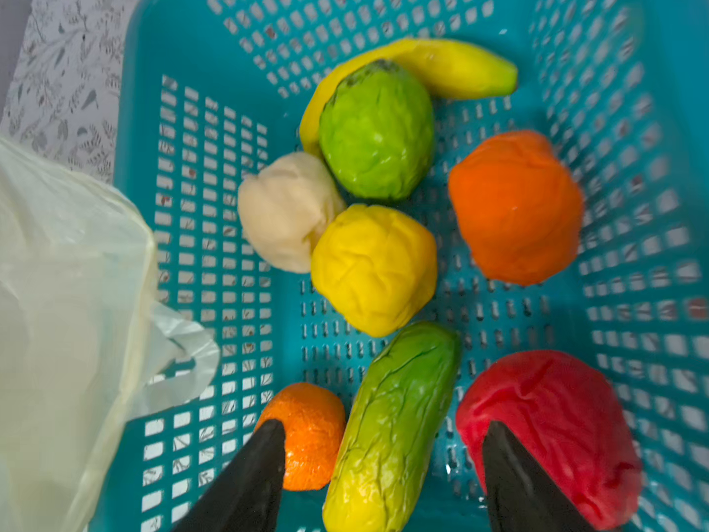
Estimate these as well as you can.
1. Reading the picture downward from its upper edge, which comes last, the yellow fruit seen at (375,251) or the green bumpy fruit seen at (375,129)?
the yellow fruit
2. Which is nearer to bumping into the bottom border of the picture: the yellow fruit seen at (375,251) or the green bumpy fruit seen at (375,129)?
the yellow fruit
